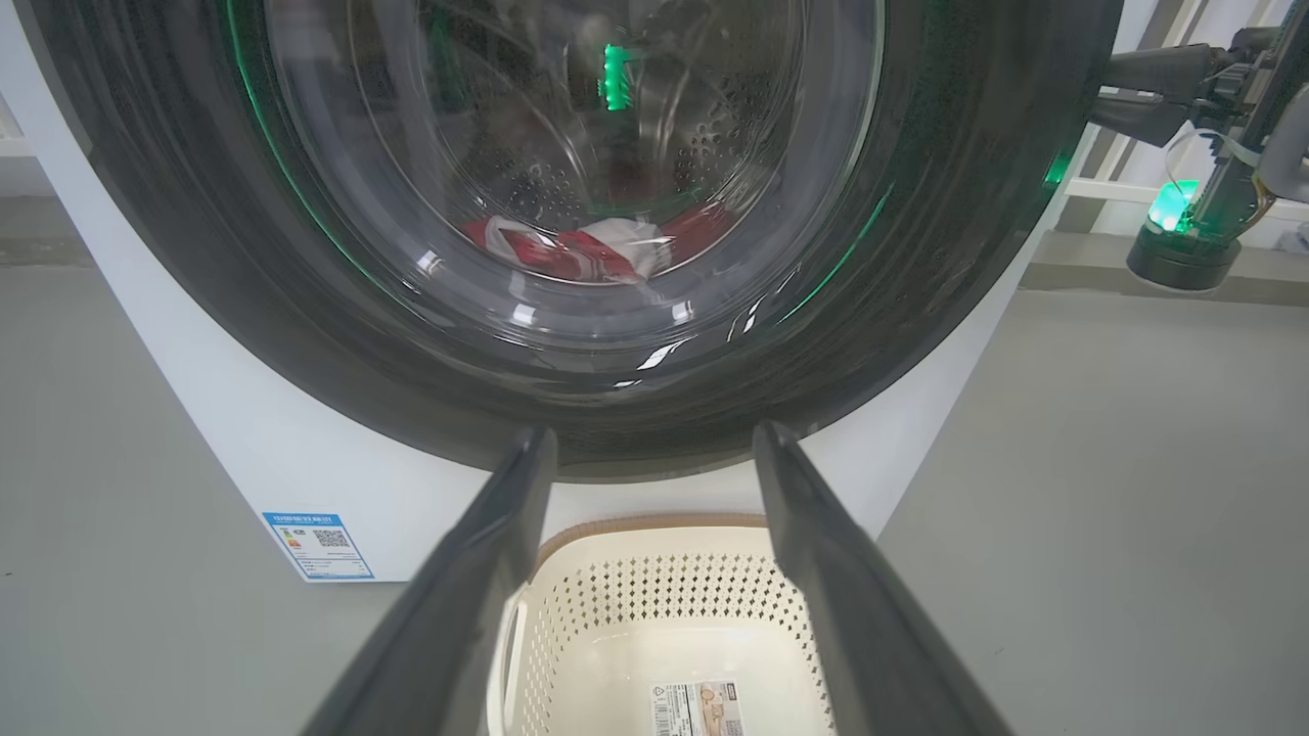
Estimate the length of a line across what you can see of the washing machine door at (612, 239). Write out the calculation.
Actual size ≈ 47.2 cm
Endpoints: (144, 239), (1024, 239)
Size in pixels = 1024 − 144 = 880 px
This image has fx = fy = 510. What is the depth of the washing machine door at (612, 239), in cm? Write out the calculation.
Distance = focal length × actual size ÷ size in pixels = 510 × 47.2 ÷ 880 = 27.4 cm
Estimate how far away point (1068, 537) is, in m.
0.634
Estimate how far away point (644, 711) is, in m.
0.450
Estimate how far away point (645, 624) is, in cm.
51.5
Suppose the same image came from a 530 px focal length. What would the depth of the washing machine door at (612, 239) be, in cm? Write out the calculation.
Distance = focal length × actual size ÷ size in pixels = 530 × 47.2 ÷ 880 = 28.4 cm
